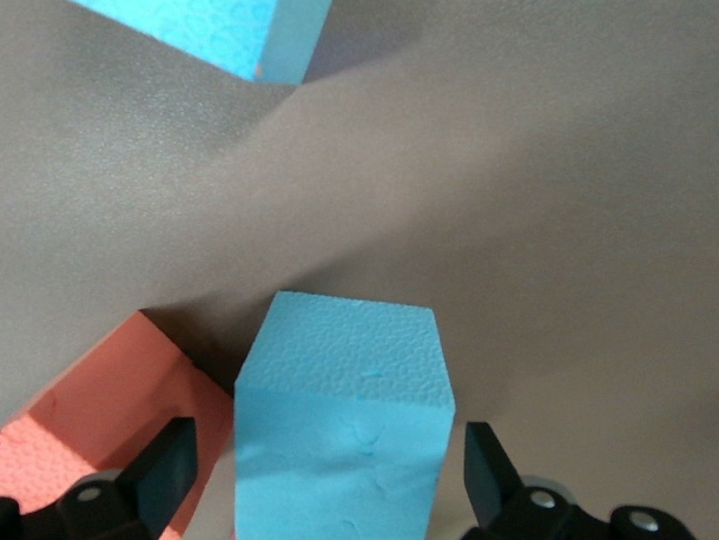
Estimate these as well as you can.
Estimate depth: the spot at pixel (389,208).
15.9 cm, roughly.
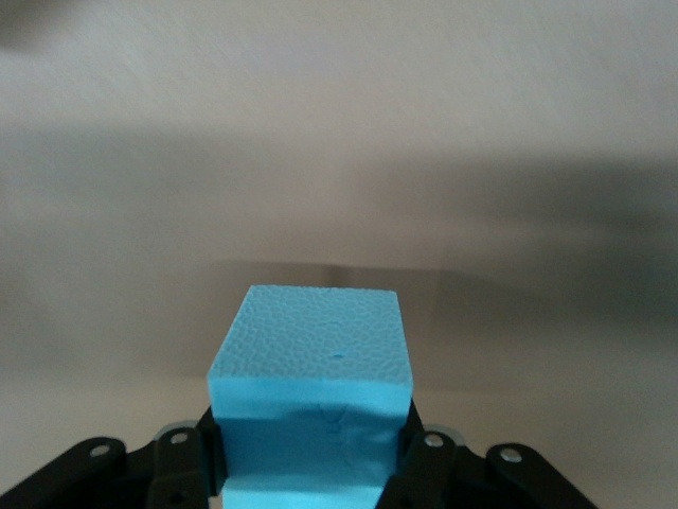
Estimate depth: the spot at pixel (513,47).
18.1 cm, roughly.
